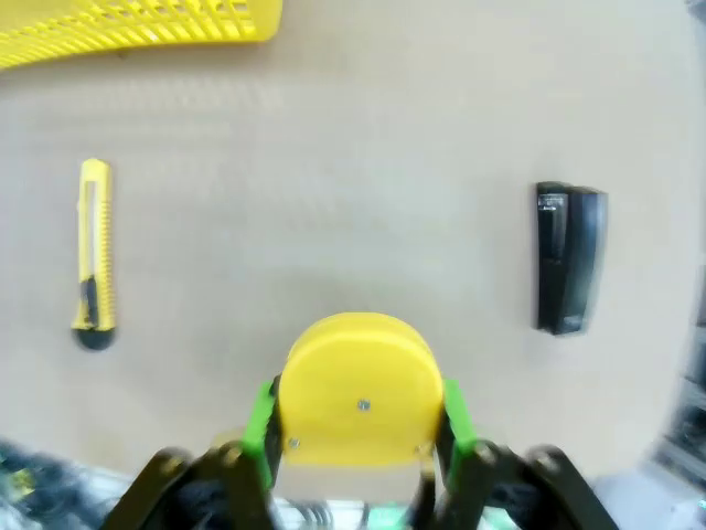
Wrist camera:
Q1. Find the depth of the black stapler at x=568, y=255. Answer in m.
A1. 0.261 m

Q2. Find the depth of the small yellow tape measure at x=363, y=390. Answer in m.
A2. 0.122 m

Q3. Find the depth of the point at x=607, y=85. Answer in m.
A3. 0.294 m

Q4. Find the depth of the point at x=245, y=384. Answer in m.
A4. 0.292 m

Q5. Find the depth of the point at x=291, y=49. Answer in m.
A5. 0.259 m

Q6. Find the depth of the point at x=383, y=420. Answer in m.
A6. 0.124 m

